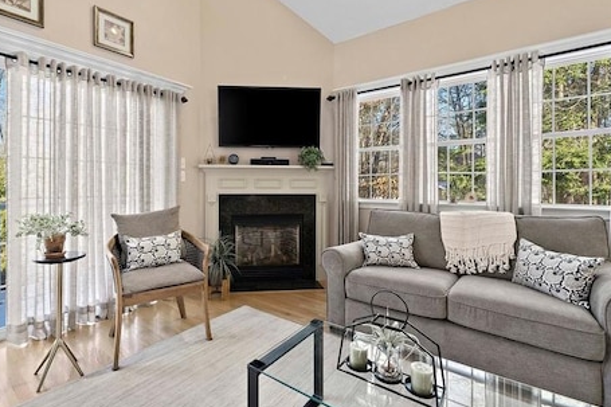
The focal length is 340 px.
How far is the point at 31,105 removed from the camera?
239 cm

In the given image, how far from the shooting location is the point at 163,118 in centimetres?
337

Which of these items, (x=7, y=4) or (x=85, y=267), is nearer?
(x=7, y=4)

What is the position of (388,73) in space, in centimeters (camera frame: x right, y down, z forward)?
(94, -153, 390)

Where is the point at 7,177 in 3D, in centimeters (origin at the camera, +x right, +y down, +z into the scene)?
(-231, -20, 241)

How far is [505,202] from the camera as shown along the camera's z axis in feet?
10.5

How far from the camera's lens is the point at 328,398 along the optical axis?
1.45 metres

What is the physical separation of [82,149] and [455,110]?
3.62m

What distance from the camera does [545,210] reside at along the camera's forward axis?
317 cm

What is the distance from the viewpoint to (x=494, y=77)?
3.27 metres

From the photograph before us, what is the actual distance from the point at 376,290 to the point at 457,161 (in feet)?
5.88

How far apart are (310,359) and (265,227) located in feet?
7.79

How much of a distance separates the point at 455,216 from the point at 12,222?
3460mm

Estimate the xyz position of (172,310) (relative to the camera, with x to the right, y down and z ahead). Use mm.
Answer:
(-1276, 1008, 3145)

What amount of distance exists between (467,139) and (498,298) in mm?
1878

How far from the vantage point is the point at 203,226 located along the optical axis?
3.86 metres

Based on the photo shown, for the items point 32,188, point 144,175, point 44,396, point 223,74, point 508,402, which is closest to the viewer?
point 508,402

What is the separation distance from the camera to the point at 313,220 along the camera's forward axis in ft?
13.4

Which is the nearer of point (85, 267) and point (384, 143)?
point (85, 267)

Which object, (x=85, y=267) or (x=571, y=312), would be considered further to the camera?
(x=85, y=267)

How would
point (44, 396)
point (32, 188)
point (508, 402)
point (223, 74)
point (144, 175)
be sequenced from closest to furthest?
point (508, 402)
point (44, 396)
point (32, 188)
point (144, 175)
point (223, 74)

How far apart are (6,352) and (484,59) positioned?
15.3 ft

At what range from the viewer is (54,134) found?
8.23 feet
